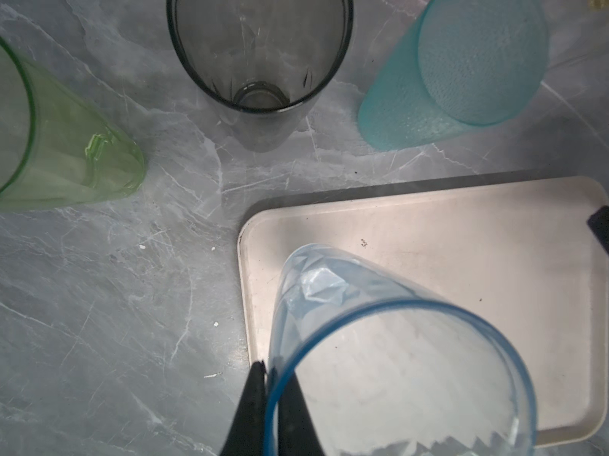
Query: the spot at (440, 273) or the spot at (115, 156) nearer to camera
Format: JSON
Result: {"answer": "spot at (115, 156)"}
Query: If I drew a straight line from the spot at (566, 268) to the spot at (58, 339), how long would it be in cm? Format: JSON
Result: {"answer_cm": 53.7}
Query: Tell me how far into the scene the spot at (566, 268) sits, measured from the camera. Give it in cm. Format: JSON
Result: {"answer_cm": 31.1}
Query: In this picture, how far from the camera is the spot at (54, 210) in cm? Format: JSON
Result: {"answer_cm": 22.2}
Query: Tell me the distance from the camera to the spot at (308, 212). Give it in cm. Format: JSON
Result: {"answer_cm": 26.0}
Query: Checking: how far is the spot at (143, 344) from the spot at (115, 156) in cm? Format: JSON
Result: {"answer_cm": 17.8}
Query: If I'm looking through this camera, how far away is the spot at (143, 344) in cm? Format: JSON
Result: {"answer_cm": 24.4}
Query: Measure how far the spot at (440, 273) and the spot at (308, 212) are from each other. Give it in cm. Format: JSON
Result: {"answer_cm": 15.3}
